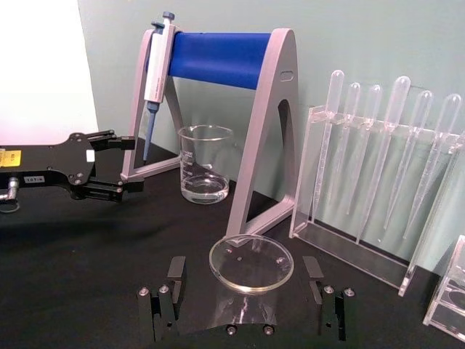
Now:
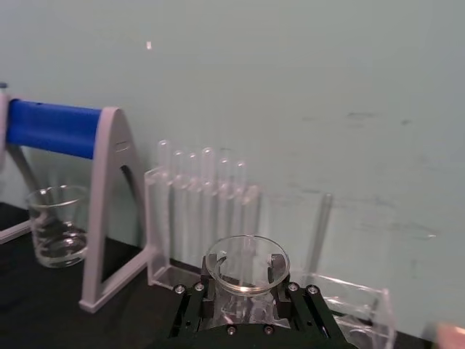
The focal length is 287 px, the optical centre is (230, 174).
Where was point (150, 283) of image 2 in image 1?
[290, 236]
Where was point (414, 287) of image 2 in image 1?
out of view
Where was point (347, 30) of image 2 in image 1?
out of view
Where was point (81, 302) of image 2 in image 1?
[225, 239]
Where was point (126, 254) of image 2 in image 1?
[263, 204]
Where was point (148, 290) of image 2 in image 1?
[290, 242]
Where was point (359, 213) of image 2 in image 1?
out of view
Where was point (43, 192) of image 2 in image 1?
[192, 128]
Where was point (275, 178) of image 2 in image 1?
out of view
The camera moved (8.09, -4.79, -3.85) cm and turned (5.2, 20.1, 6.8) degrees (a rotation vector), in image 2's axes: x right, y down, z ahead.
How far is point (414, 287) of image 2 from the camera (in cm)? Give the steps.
Match in image 1: out of view, so can't triangulate
Depth by eye ~ 36.7 cm
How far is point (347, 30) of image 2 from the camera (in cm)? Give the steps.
Match in image 1: out of view, so can't triangulate
Depth by eye ~ 31.6 cm
